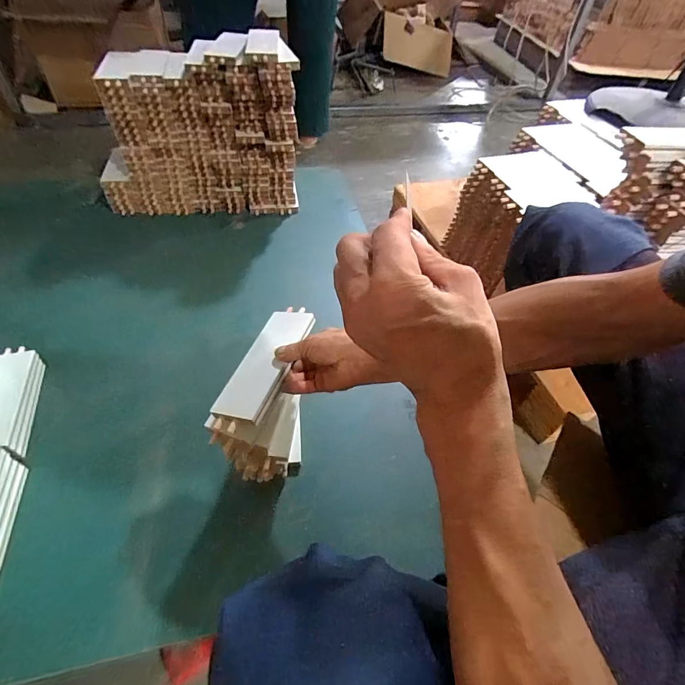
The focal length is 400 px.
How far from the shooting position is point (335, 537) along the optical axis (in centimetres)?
55.7

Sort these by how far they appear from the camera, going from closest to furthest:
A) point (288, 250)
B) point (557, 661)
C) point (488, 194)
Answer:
1. point (557, 661)
2. point (488, 194)
3. point (288, 250)

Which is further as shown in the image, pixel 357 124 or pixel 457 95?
pixel 457 95

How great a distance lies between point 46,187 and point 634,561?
1.266 m

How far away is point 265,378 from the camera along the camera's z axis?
0.493m

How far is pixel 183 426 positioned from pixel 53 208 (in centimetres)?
66.4

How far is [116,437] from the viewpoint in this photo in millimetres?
658

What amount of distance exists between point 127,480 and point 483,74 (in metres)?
2.708

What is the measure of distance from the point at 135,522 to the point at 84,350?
1.093 feet

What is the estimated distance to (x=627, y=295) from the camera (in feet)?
1.019

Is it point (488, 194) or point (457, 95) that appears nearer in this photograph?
point (488, 194)

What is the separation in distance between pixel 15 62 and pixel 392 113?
1.513 m

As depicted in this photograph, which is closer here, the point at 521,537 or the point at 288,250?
the point at 521,537

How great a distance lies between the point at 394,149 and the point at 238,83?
3.316 ft

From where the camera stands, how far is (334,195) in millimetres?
1166

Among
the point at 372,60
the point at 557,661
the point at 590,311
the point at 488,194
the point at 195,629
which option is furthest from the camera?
the point at 372,60

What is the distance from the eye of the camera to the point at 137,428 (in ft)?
2.193

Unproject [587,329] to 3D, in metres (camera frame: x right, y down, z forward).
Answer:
(0.203, -0.011, 0.331)

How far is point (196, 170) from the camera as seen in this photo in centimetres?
97.4

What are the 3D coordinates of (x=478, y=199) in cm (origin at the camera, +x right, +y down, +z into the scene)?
(28.8, -30.4, 84.5)

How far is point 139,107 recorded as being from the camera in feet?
2.791

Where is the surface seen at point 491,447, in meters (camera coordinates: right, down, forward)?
(0.075, 0.053, 0.202)

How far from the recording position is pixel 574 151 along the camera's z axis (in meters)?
1.089
